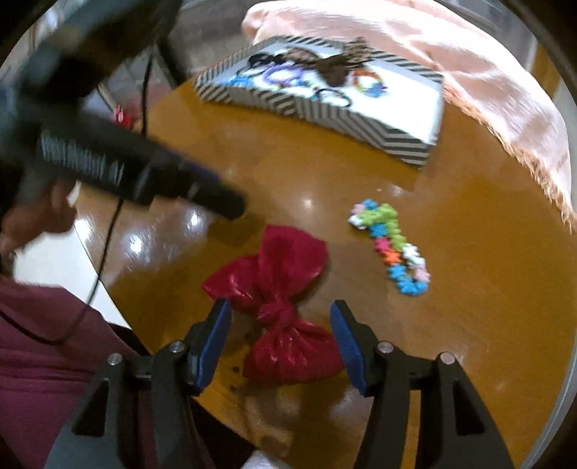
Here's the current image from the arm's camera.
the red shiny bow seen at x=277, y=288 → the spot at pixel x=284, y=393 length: 7.6 cm
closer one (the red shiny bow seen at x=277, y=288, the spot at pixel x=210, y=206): The spot at pixel x=210, y=206
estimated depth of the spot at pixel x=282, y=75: 27.0 cm
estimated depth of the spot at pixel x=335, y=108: 17.7 cm
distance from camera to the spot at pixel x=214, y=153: 22.3 cm
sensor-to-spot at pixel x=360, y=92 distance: 23.0 cm
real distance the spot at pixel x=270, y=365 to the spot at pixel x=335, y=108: 22.0 cm
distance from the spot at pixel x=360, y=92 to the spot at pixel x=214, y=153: 20.9 cm
